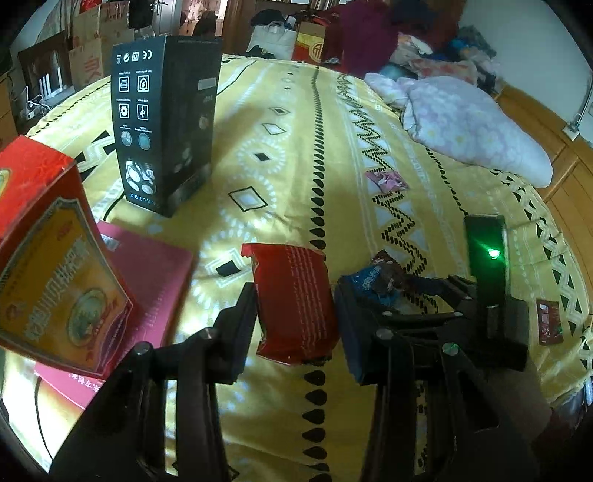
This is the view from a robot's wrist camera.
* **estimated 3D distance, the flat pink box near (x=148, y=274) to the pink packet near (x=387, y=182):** 40.2 cm
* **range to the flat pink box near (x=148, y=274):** 17.8 cm
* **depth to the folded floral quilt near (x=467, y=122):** 53.0 cm
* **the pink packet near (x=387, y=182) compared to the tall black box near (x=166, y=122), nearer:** the tall black box
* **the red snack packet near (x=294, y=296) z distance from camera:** 12.3 cm
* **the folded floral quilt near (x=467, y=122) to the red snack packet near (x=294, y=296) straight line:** 84.1 cm
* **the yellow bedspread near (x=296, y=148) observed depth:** 38.5 cm
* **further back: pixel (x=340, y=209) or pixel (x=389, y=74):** pixel (x=389, y=74)
